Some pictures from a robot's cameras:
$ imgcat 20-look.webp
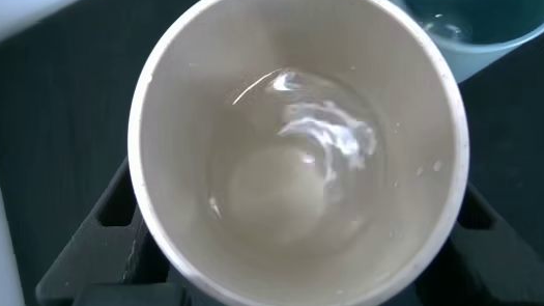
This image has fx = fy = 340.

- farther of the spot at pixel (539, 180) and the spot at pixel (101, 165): The spot at pixel (101, 165)
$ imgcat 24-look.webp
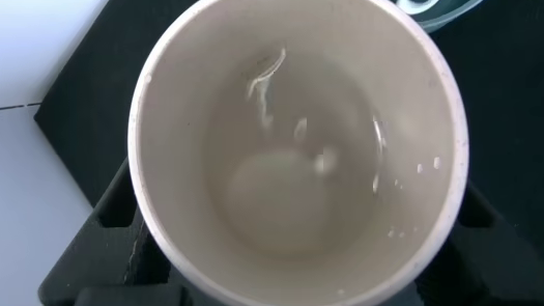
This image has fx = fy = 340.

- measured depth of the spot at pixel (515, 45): 8 inches
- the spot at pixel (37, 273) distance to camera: 12 inches
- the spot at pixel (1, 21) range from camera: 10 inches
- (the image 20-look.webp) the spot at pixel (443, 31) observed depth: 9 inches
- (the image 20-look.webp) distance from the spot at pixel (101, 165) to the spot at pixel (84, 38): 5 inches
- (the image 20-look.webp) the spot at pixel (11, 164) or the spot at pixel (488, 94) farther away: The spot at pixel (11, 164)
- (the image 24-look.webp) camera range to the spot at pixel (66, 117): 14 inches
